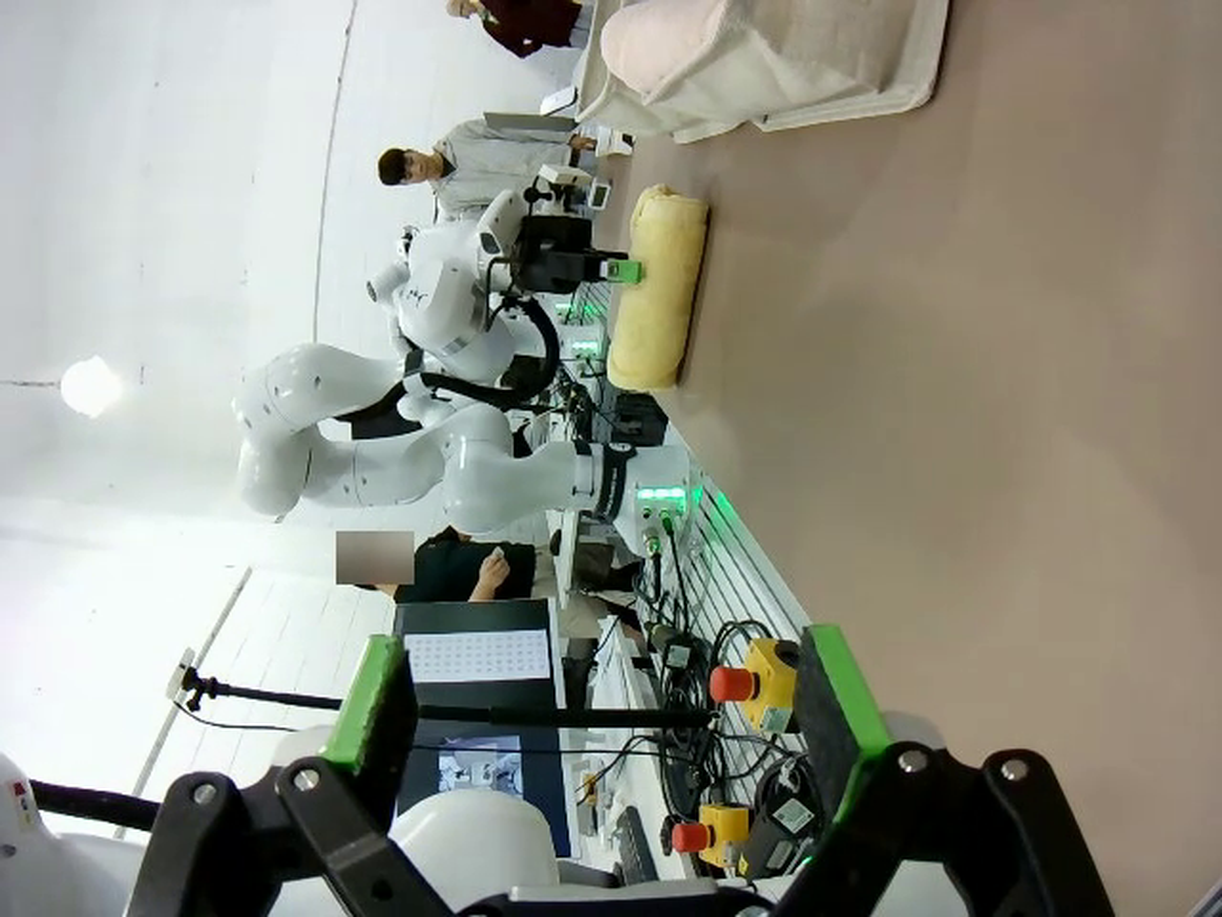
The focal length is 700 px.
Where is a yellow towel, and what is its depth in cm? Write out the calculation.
Position in the image: (661, 287)
Edges: (643, 390), (675, 192)
Apparent span = √((675 - 643)² + (390 - 192)²) = 201 px
Actual span ≈ 21.3 cm
Depth = focal length · actual span / apparent span = 700 · 21.3 / 201 = 74.2 cm
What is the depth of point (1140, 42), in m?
0.171
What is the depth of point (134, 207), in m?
3.694
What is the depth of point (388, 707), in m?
0.117
